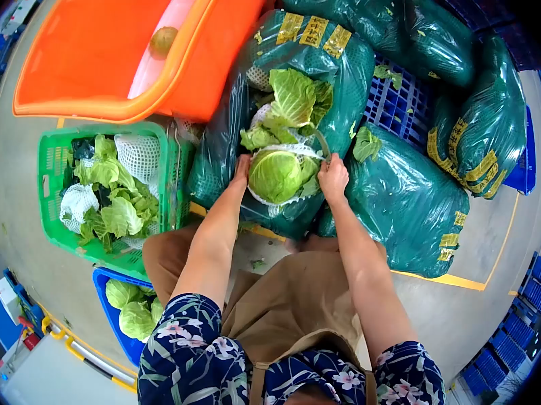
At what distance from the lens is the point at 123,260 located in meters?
0.552

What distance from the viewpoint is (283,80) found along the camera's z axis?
19.37 inches

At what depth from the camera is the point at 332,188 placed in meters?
0.475

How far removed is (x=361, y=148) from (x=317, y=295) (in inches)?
16.54

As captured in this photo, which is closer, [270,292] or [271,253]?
[270,292]

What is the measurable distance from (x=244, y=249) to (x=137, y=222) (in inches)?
17.98

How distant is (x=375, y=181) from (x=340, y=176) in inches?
6.26

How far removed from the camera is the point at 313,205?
574mm

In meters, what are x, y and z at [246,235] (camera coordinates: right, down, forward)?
(-0.102, 0.139, 0.865)

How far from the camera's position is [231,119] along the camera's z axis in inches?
19.72

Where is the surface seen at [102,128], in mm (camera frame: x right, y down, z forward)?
(-508, -229, 449)

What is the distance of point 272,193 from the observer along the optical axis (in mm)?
480

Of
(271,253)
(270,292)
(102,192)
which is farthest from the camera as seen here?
(271,253)

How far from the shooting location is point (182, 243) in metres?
0.445

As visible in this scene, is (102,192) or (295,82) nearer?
(295,82)

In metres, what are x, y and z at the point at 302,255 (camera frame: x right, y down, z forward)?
(0.084, 0.136, 0.523)

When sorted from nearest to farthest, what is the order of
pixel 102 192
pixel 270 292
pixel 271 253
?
pixel 270 292, pixel 102 192, pixel 271 253

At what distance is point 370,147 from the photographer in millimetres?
547

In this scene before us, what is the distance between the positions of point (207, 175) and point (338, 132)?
0.372 meters

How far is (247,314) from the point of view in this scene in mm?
434

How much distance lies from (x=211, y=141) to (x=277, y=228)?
302 millimetres

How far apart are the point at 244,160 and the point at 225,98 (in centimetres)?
18.2
